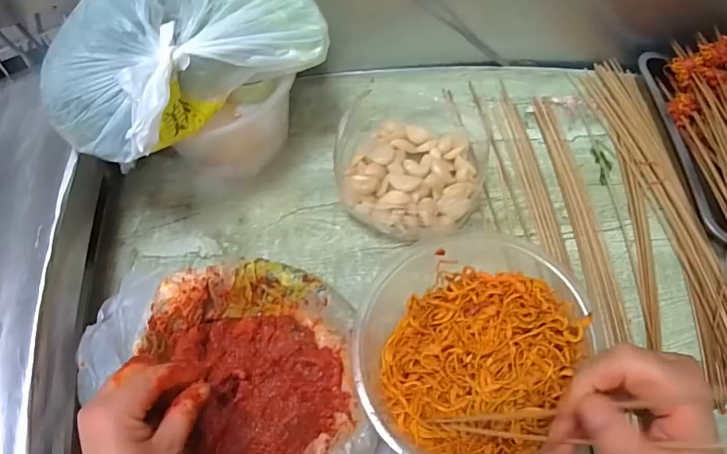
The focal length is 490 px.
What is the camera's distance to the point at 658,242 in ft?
1.551

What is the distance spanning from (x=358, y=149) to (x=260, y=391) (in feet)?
0.851

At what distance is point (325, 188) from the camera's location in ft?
1.695

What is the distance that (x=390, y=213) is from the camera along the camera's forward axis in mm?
458

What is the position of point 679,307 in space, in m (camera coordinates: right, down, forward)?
(0.335, 0.073, 0.434)

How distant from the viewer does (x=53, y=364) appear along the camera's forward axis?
35.6cm

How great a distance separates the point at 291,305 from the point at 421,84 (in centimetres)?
33.1

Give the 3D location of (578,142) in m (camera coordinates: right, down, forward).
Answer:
(0.256, -0.106, 0.539)

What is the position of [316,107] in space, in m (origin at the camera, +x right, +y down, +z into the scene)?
(-0.055, -0.146, 0.579)

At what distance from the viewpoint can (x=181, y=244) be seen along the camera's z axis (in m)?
0.497

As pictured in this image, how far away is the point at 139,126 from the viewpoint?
0.316 meters

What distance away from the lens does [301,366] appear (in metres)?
0.408

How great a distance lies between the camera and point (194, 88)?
0.408m

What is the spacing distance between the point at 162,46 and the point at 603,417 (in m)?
0.414

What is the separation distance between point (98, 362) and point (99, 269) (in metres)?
0.133

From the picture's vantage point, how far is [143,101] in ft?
1.095
